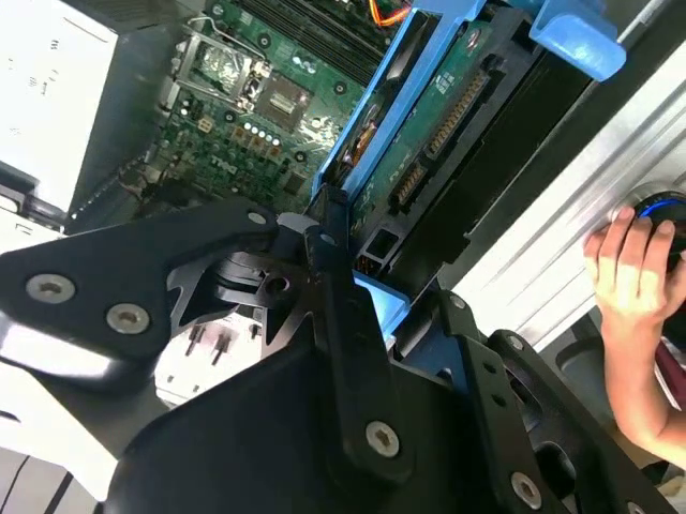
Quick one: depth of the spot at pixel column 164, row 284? About 7.7 centimetres from the camera.
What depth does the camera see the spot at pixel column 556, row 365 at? It's 66.3 centimetres away.
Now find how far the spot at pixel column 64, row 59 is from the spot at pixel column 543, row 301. Around 53.6 centimetres, point to point.
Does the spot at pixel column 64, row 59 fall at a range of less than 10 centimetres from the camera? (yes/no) No.
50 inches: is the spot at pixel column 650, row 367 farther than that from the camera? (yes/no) No.
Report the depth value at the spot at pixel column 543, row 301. Depth: 53.5 centimetres.
